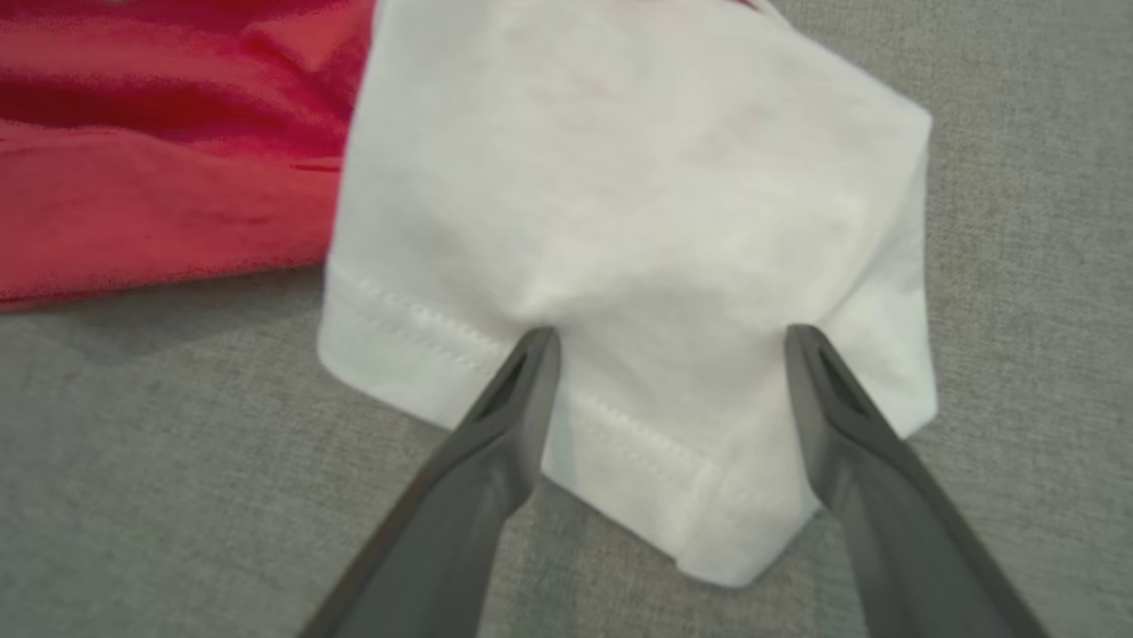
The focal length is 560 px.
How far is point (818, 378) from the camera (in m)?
0.088
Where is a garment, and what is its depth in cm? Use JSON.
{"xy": [632, 178], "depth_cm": 10.3}
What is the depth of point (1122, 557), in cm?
10.6
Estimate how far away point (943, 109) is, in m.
0.161
